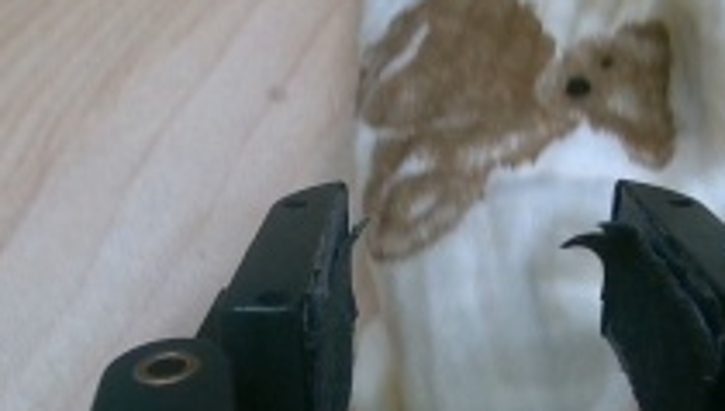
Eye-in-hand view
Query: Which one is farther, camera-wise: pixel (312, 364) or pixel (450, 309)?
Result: Pixel (450, 309)
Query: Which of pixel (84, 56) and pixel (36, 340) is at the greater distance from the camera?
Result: Pixel (84, 56)
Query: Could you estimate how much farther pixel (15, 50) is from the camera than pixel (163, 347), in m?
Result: 0.091 meters
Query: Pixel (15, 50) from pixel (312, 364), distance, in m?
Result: 0.125 meters
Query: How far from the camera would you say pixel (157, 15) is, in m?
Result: 0.175 meters
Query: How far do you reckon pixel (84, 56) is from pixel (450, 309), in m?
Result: 0.106 meters
